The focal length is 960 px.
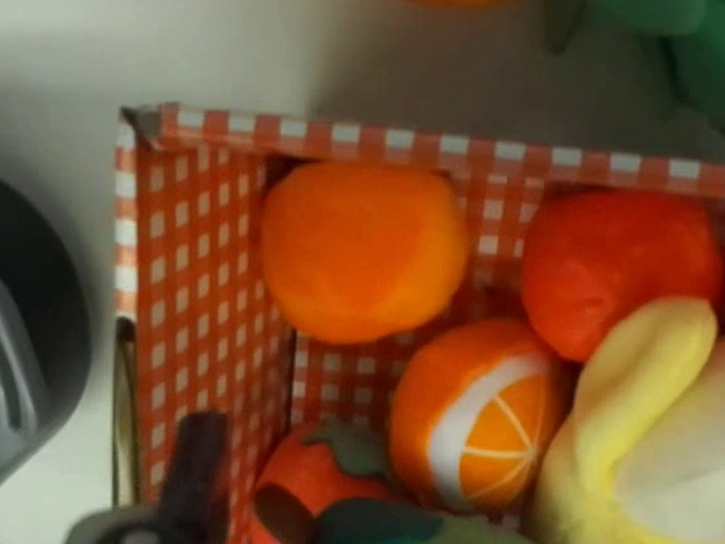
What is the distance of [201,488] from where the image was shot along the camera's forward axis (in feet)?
0.416

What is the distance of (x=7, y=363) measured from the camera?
9.02 inches

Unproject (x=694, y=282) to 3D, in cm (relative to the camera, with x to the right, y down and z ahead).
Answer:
(7.9, 0.3, 23.6)

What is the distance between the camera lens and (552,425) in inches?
10.02

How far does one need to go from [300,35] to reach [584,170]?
4.92 inches

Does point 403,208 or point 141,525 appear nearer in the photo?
point 141,525

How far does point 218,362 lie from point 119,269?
0.054 meters

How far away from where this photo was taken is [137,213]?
0.659 feet

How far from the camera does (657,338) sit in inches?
8.62

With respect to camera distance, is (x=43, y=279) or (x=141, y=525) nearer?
(x=141, y=525)

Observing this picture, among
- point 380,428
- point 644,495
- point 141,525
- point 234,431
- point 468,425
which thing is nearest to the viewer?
point 141,525

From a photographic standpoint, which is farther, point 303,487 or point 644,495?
point 303,487

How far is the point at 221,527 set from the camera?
0.136 m

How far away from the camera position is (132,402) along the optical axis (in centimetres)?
21.4

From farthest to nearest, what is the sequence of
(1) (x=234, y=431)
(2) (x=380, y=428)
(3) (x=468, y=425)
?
(2) (x=380, y=428) → (1) (x=234, y=431) → (3) (x=468, y=425)

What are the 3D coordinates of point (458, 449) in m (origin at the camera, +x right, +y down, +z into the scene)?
(0.024, 0.046, 0.247)

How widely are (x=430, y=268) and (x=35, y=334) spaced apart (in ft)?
0.379

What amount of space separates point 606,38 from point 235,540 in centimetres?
17.9

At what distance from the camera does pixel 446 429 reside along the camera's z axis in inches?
9.71

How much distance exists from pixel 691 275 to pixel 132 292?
132 mm

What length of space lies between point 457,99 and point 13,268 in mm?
136

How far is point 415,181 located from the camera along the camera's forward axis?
25.0 cm

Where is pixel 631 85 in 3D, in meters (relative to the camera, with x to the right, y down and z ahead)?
(0.073, -0.051, 0.271)
